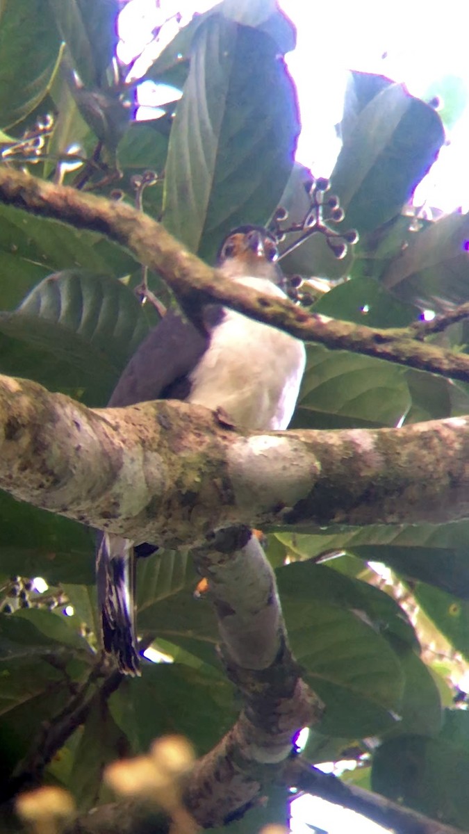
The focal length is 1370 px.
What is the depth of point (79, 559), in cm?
101.7
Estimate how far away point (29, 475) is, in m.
0.684
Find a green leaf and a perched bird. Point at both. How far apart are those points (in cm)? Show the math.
Green leaf: at (228, 135), depth ≈ 107.6 cm
Perched bird: at (214, 383), depth ≈ 107.9 cm
Offset in the image plane ≈ 19.5 cm
Depth offset = 107.9 − 107.6 = 0.3 cm
Distance = √(offset in the image plane² + depth offset²) = √(19.5² + 0.3²) = 19.5 cm
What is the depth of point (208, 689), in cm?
102.4
